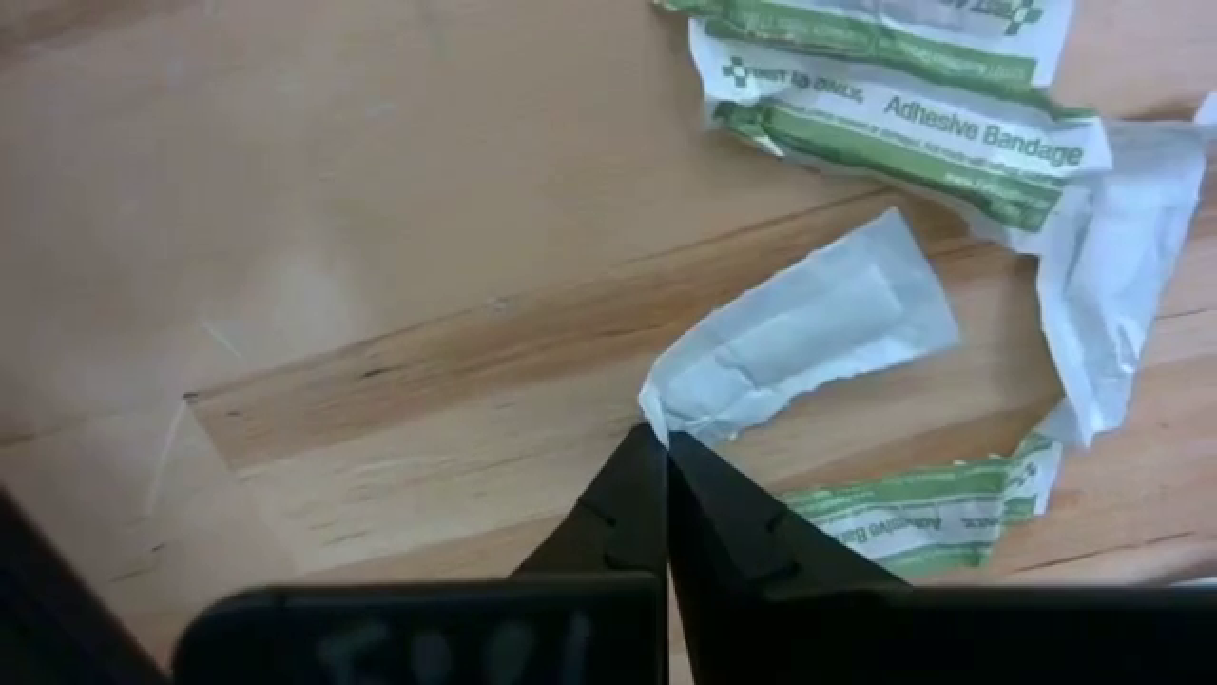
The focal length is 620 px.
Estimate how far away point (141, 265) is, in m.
0.097
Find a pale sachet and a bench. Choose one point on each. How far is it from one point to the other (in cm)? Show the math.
Pale sachet: pixel (799, 347), depth ~ 9.9 cm
Bench: pixel (345, 229), depth ~ 9.5 cm
Difference in the image plane ~ 7.4 cm
Depth difference = 9.9 - 9.5 = 0.4 cm
Total distance = sqrt(difference in the image plane**2 + depth difference**2) = sqrt(7.4**2 + 0.4**2) = 7.4 cm
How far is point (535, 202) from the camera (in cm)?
9.3
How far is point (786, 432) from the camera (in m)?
0.109
